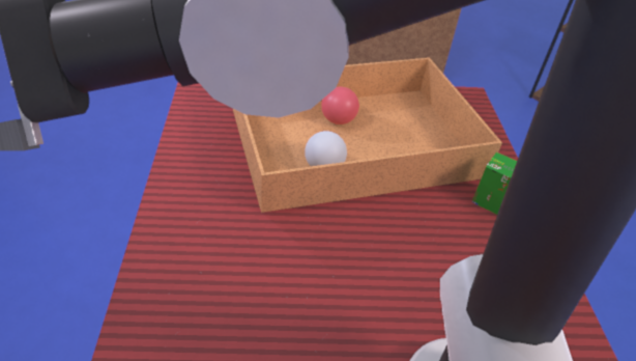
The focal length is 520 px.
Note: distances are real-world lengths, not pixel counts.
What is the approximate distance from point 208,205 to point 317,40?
1.697 ft

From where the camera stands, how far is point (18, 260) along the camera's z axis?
1449 mm

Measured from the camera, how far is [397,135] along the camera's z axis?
923 millimetres

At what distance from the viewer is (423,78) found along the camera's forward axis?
1014 millimetres

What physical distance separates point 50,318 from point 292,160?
0.90 meters

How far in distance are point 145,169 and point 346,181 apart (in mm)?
1177

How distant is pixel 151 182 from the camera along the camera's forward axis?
793mm

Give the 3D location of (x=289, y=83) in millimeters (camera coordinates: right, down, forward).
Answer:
(-17, -59, 311)

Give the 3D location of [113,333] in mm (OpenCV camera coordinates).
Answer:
(-242, 180, 608)

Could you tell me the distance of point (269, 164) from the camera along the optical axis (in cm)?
84.0

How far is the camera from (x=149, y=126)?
76.09 inches

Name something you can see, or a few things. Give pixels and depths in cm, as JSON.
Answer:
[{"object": "ball", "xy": [340, 106], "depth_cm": 88.5}]

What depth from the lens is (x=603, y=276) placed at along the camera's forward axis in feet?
5.22

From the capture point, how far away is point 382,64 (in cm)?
96.4
